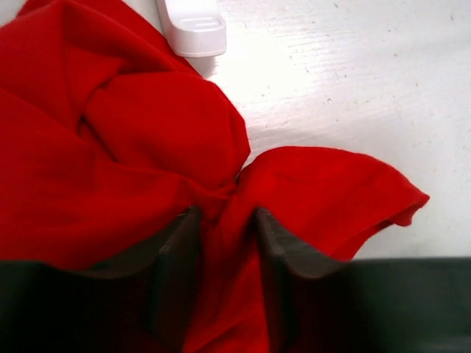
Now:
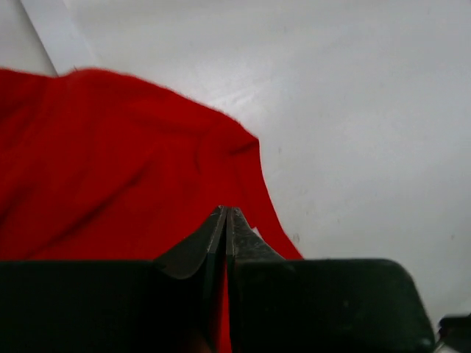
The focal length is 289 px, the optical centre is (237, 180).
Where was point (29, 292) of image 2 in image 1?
on the gripper
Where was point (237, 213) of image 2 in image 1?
on the gripper
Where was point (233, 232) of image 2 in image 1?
on the gripper
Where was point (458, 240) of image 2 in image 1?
out of view
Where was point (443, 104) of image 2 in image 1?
out of view
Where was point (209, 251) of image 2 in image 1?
on the gripper
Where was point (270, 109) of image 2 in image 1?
[403, 127]
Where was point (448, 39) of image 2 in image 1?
out of view
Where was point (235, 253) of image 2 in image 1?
on the gripper
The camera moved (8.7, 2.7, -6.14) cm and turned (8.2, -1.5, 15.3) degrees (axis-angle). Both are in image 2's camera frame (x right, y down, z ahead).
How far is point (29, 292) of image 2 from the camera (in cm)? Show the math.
In image 1: it moves with the camera, so can't triangulate
Depth ≈ 3.2 cm
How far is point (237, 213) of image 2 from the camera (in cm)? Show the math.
In image 1: it moves with the camera, so can't triangulate
Depth ≈ 13.0 cm
